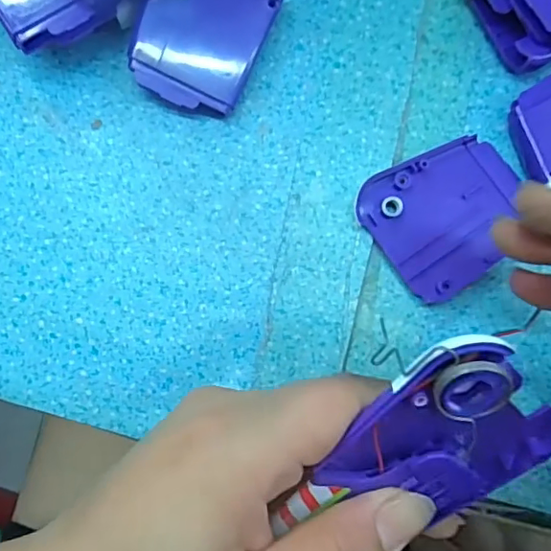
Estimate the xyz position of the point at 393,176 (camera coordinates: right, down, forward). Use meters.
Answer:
(0.046, -0.039, 0.214)

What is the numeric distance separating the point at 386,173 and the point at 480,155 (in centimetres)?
3.9

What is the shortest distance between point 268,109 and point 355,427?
136mm

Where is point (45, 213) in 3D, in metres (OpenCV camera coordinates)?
(-0.095, -0.026, 0.215)

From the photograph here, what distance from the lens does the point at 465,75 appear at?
0.734 feet

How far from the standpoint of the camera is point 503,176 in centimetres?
22.0

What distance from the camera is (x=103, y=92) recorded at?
218 millimetres

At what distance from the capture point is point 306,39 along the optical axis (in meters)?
0.223

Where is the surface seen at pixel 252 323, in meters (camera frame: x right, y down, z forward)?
(-0.009, 0.019, 0.215)

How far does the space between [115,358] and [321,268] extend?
0.090m

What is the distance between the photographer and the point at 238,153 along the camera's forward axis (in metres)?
0.220

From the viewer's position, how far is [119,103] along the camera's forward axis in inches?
8.60

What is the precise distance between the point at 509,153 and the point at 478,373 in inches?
4.87

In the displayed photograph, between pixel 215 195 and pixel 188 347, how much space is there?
0.205 ft

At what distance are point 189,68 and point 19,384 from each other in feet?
0.468

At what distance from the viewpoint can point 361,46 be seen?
223 mm

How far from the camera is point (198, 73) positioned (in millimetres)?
207

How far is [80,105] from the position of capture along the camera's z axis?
0.712 feet
